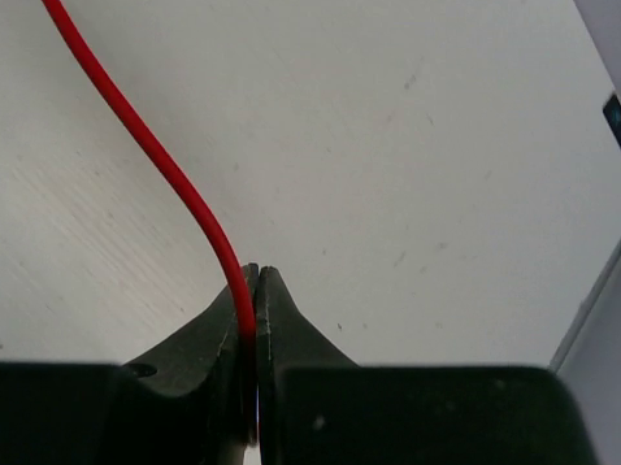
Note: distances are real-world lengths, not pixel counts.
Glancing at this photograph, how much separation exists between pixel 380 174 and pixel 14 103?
23.4 cm

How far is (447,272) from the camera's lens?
400 mm

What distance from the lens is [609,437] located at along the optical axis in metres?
0.46

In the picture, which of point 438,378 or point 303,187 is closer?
point 438,378

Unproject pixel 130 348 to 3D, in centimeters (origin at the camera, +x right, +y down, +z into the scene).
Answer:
(-9.9, 6.4, 27.4)

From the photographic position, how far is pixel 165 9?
0.29 metres

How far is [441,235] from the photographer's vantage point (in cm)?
39.7

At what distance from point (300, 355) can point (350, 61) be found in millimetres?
305

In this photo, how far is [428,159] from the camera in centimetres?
39.1

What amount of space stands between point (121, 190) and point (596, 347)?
0.48 metres

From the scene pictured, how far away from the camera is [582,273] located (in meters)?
0.49

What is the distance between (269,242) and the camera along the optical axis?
32.0 cm

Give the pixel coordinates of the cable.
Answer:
(137, 137)

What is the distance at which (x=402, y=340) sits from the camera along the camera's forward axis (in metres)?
0.38

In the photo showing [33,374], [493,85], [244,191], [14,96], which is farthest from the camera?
[493,85]

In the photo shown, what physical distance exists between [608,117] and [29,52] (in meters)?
0.52

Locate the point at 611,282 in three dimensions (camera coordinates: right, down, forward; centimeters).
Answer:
(30.6, 5.1, 53.6)

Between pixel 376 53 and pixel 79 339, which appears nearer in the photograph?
pixel 79 339
